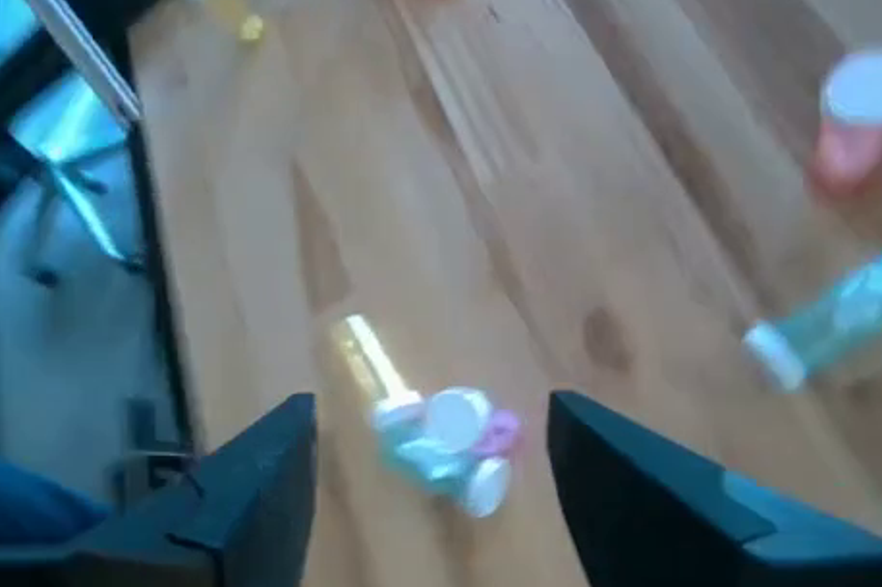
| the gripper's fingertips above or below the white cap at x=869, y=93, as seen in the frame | below |
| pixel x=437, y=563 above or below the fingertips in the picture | below |
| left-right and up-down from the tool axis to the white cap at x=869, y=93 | right: 16 centimetres; up: 5 centimetres |
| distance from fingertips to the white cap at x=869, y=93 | 21 centimetres |
